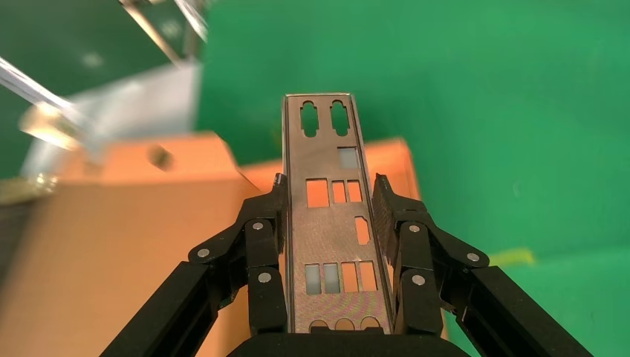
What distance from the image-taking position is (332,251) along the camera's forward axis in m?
0.149

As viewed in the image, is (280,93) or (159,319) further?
(280,93)

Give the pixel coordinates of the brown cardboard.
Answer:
(111, 246)

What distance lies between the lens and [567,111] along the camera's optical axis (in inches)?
13.62

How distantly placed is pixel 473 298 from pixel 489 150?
29.6 centimetres

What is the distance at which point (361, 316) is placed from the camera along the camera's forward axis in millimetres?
131

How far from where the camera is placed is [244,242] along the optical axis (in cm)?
12.3

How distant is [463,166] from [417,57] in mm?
175

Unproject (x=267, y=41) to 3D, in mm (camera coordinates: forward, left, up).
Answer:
(535, 80, 234)

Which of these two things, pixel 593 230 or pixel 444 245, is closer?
pixel 444 245

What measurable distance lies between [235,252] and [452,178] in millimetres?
295

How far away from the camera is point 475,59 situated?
0.408 metres

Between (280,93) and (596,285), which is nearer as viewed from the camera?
(596,285)

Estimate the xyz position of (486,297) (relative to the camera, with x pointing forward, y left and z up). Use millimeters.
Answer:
(96, -51, -34)

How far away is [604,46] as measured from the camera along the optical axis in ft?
1.197

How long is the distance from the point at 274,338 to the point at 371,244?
0.088 meters

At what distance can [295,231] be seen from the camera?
6.08 inches

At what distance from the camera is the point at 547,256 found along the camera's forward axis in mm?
294
